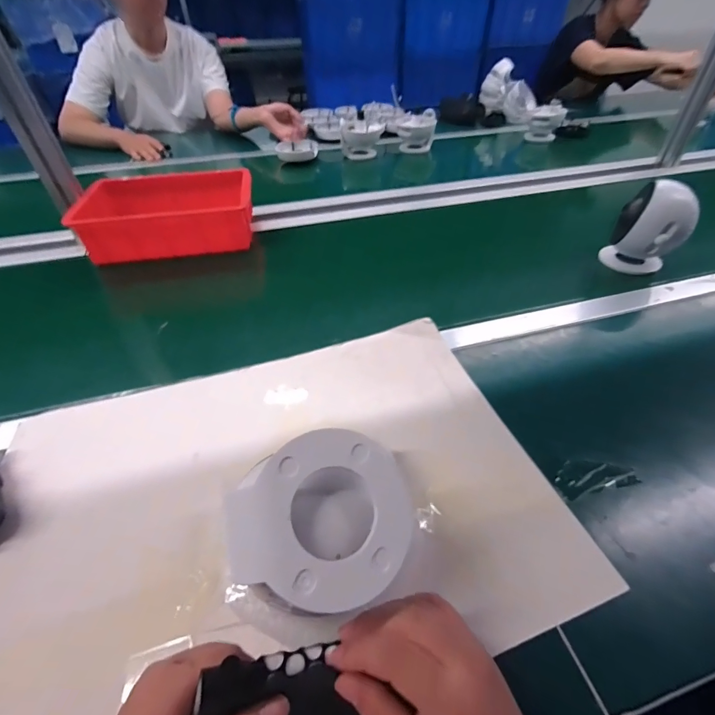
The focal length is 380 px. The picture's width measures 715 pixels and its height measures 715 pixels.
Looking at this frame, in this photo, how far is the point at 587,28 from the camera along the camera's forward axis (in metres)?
1.359

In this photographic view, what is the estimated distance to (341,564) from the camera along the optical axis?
0.205 m

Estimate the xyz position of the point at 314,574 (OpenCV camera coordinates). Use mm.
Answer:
(-22, 113, 199)

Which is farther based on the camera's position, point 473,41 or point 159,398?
point 473,41

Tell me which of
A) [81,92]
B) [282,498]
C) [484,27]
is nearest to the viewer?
[282,498]

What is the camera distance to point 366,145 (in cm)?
107.4

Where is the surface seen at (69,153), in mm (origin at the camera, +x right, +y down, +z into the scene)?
(-924, -655, 1233)

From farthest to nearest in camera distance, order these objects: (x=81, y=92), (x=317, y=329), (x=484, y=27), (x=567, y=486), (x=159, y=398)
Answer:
1. (x=484, y=27)
2. (x=81, y=92)
3. (x=317, y=329)
4. (x=159, y=398)
5. (x=567, y=486)

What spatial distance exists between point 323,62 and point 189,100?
3.538 feet

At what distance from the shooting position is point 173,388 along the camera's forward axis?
18.23 inches

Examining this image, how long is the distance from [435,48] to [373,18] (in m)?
0.502

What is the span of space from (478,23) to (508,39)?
263 mm

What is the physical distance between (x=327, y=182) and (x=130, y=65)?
2.425 feet

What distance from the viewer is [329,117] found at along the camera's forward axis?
1318 mm

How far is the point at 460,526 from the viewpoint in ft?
1.082

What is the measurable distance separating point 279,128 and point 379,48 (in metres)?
1.212

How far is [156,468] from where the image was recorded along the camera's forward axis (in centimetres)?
37.7

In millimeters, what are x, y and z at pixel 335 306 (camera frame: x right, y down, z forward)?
(-56, -134, 999)

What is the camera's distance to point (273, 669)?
0.201 m

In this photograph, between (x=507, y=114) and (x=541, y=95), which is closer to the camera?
(x=507, y=114)

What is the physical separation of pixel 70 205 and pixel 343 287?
54.4 cm

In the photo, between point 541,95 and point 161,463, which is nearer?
point 161,463

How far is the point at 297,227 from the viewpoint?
85.1 cm
